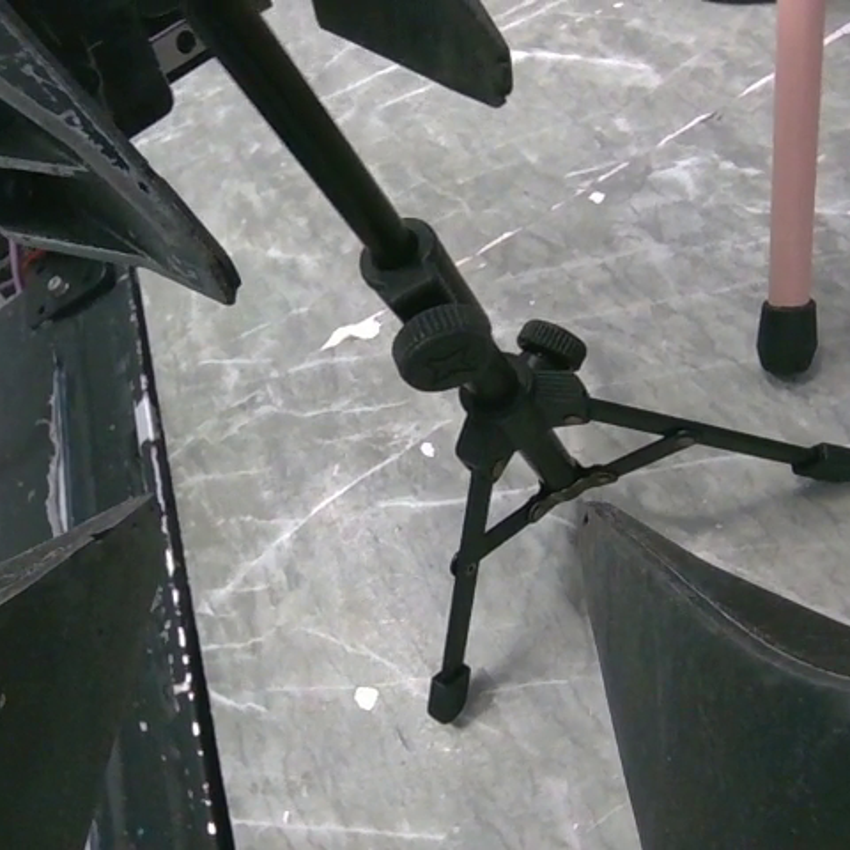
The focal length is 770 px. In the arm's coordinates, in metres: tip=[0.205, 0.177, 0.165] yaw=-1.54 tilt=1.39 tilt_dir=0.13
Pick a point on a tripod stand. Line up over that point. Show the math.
Tripod stand: pixel (525, 397)
Spot straight below the gripper: (573, 663)
Error right in the picture: about 0.017 m (measured in the arm's xy plane; from this camera angle, the point appears left of the landing spot)
Error up in the picture: about 0.056 m
Picture right, in the arm's axes = (cos(yaw), sin(yaw)) = (cos(-1.54), sin(-1.54)) = (0.031, -1.000)
Picture up, in the arm's axes = (-sin(yaw), cos(yaw)) = (1.000, 0.031)
Move = error right * picture right + error up * picture up = 0.017 * (0.031, -1.000) + 0.056 * (1.000, 0.031) = (0.057, -0.015) m
Target = tip + move = (0.205, 0.177) + (0.057, -0.015) = (0.262, 0.162) m
Distance to move = sqrt(0.057^2 + (-0.015)^2) = 0.059 m
Already lined up (within 0.02 m)? 0.059 >= 0.02, so no
